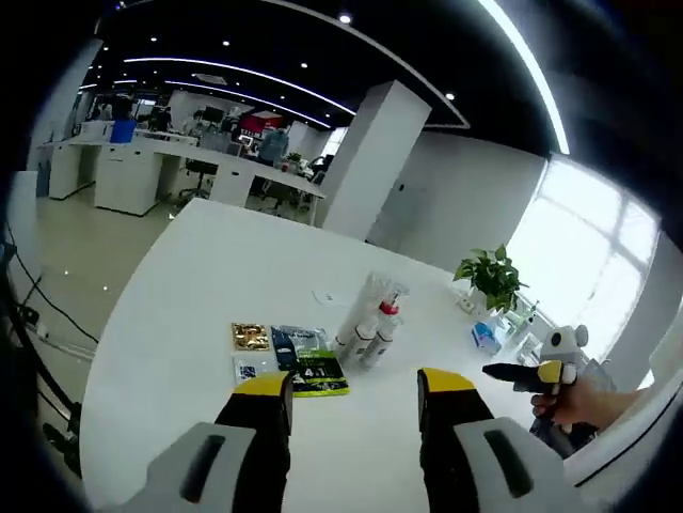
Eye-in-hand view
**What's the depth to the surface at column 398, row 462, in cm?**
24.6

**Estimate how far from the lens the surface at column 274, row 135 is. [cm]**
338.4

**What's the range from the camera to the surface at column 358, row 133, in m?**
2.500

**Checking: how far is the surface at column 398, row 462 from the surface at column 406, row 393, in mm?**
157

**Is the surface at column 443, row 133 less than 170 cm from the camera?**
no

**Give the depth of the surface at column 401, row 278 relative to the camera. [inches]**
39.8

